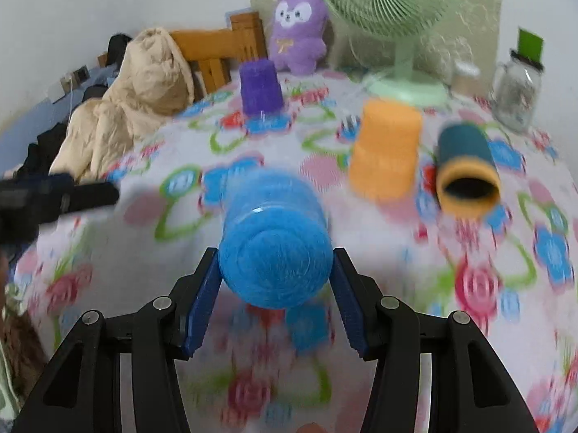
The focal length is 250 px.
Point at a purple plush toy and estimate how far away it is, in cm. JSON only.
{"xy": [296, 47], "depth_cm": 46.0}
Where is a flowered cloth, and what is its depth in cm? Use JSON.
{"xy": [267, 372], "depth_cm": 13.1}
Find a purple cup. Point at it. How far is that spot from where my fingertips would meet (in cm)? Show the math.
Where the fingertips would meet: pixel (277, 259), depth ≈ 12.9 cm
Purple cup: pixel (260, 86), depth ≈ 33.7 cm
Forward = object depth - fingertip depth = 33.7 - 12.9 = 20.8 cm
Right of the fingertips ≈ -2.3 cm
Down from the fingertips ≈ -18.3 cm
Straight-line distance = √(forward² + right² + down²) = √(20.8² + (-2.3)² + (-18.3)²) = 27.8 cm
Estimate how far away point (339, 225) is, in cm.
21.1
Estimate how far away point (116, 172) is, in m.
0.32
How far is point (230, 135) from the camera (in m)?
0.34
